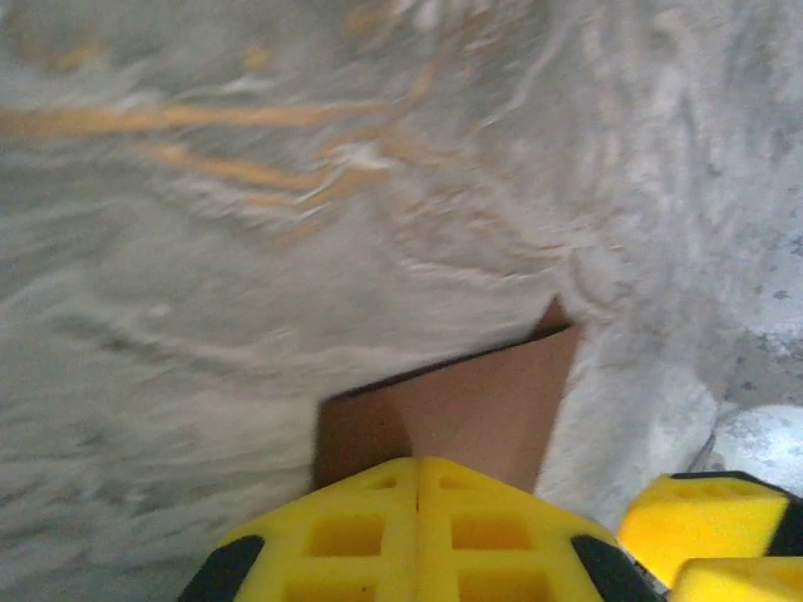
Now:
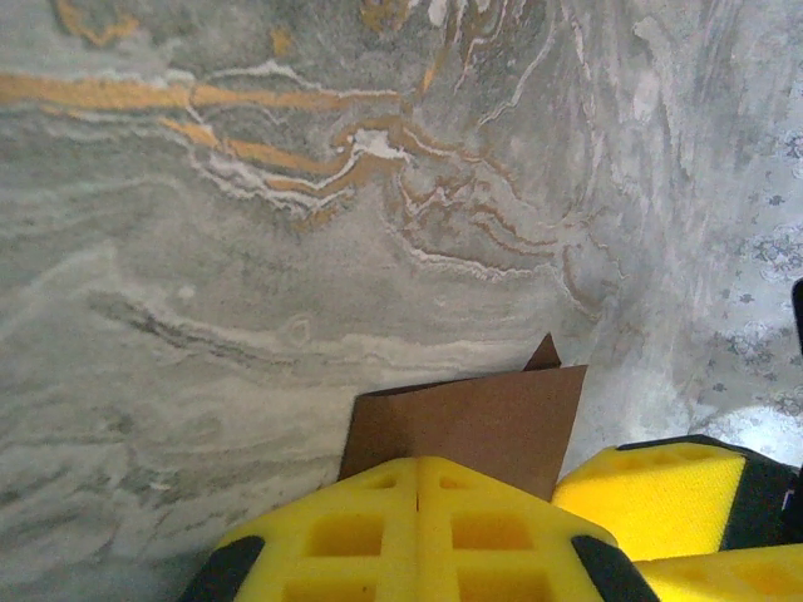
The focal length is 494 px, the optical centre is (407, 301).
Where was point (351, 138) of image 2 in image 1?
[335, 151]
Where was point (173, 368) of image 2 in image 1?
[147, 384]
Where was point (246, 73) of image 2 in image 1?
[218, 91]
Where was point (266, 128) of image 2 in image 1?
[241, 146]
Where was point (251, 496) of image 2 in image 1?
[232, 503]
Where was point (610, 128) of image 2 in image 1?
[625, 126]
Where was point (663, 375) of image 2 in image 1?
[684, 374]
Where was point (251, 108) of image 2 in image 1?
[224, 126]
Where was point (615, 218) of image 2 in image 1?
[630, 219]
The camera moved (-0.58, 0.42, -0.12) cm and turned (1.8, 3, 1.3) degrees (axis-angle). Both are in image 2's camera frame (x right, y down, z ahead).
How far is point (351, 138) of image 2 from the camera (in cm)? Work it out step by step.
Match in image 1: (335, 151)
Lens distortion: small
Corrected for the turn = (335, 151) rotated by (-1.8, -3, -1.3) degrees = (306, 168)
Shift in x = 306 - 351 = -45 px
Pixels from centre = 306 - 407 = -101 px
Depth = (focal length × move right - pixels from centre × move ahead) / shift = (494 × (-0.58) - (-101) × (-0.12)) / (-45) = (-286.52 - 12.12) / (-45) = -298.64 / (-45) = 6.6 cm
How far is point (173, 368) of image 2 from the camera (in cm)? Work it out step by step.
Match in image 1: (147, 384)
Lens distortion: small
Corrected for the turn = (147, 384) rotated by (-1.8, -3, -1.3) degrees = (113, 409)
Shift in x = 113 - 173 = -60 px
Pixels from centre = 113 - 407 = -294 px
Depth = (focal length × move right - pixels from centre × move ahead) / shift = (494 × (-0.58) - (-294) × (-0.12)) / (-60) = (-286.52 - 35.28) / (-60) = -321.8 / (-60) = 5.4 cm
